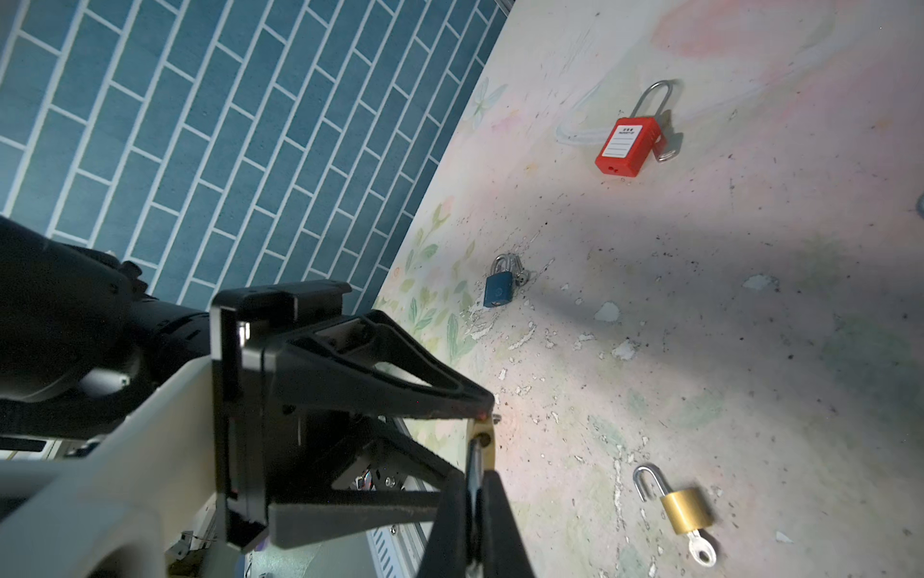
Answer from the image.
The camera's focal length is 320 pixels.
the silver key at <703, 553> depth (from camera) (inches) = 7.6
the silver key at <703, 553> side-to-side offset from the fingertips (inches) = 5.5 right
the small brass padlock at <682, 511> left-right relation to gripper = right
the blue padlock at <498, 289> left/right of gripper = right
gripper approach offset of the red padlock at <624, 147> (inches) = 10.5
